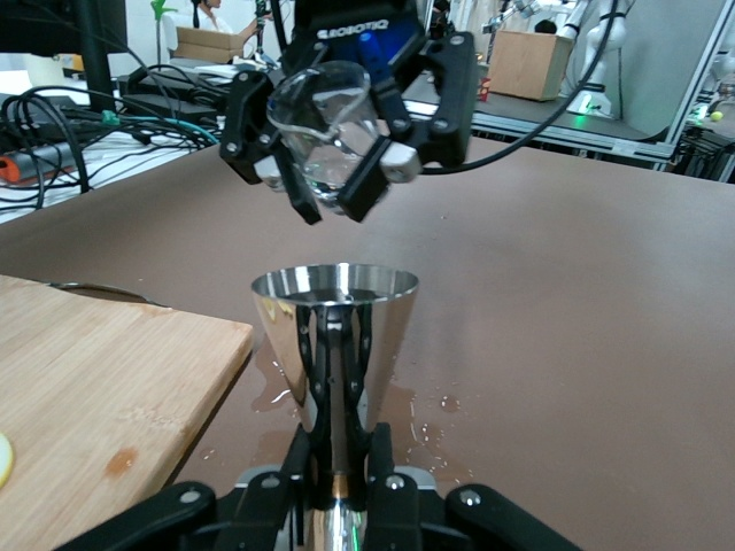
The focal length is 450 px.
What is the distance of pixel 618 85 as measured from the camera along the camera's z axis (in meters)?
2.259

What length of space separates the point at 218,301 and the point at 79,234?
18.1 centimetres

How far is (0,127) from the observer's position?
53.2 cm

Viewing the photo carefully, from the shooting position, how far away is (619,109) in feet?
7.512

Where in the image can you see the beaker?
(327, 139)

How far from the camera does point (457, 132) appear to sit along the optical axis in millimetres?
193

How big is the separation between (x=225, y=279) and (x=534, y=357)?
10.43 inches

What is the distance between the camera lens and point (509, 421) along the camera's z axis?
11.10 inches

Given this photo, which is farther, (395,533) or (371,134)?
(371,134)

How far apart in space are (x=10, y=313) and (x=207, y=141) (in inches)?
23.19

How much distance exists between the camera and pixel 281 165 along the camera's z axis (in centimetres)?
22.3

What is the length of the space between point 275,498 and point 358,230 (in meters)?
0.436

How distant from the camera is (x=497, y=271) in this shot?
0.478 metres

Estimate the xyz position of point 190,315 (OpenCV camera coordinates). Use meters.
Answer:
(-0.124, 0.024, 0.304)

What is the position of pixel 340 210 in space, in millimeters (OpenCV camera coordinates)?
(-15, -33, 210)

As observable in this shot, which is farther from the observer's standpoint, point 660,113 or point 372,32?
point 660,113

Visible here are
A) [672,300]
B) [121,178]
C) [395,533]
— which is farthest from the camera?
[121,178]

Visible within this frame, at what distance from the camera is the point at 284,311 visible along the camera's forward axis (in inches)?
4.15
